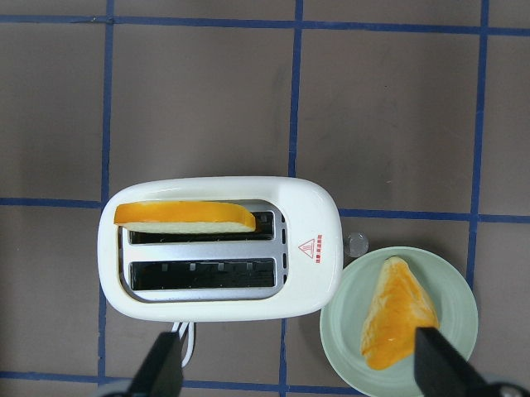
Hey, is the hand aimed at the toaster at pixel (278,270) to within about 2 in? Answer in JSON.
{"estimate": true}
